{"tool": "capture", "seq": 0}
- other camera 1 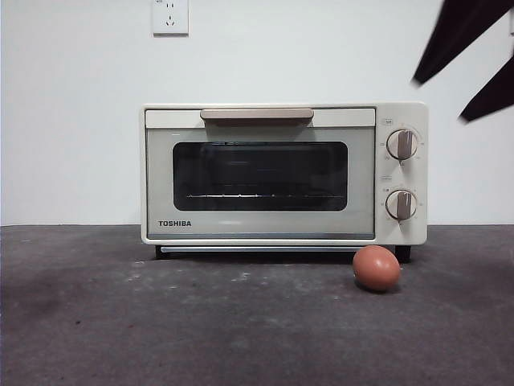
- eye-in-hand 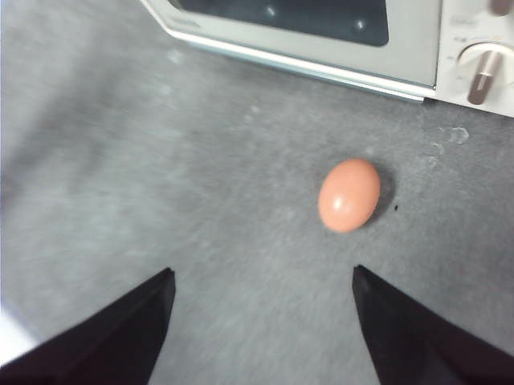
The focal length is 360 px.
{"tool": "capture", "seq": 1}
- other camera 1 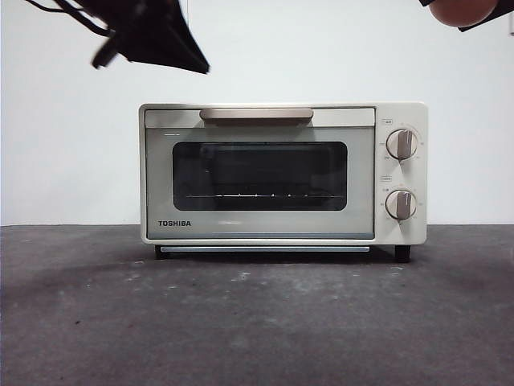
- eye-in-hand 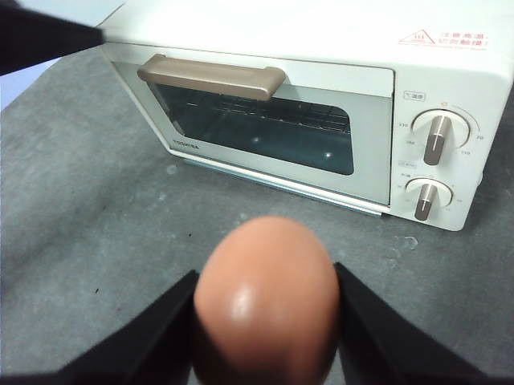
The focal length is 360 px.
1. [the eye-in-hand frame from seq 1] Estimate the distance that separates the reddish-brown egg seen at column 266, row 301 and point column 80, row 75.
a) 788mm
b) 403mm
a)
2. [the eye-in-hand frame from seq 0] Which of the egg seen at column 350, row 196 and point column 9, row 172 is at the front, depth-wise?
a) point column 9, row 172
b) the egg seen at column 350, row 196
b)
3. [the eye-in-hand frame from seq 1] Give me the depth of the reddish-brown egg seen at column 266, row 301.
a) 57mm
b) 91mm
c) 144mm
b)
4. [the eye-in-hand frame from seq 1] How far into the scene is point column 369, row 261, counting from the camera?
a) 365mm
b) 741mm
a)
